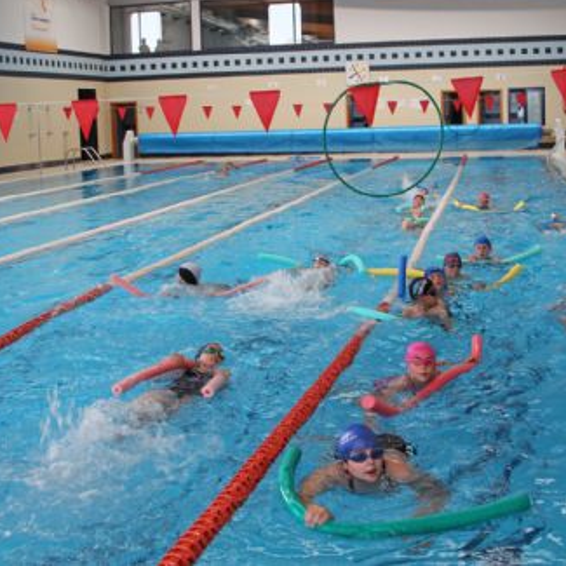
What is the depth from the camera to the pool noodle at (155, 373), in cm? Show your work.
Edges: (111, 389), (189, 359)
True size across the line of sight ~ 41.3 cm
Size in pixels = sqrt((189 - 111)**2 + (389 - 359)**2) = 84 px
Focal length ~ 870 px
Depth = focal length * true size / size in pixels = 870 * 41.3 / 84 = 427.8 cm
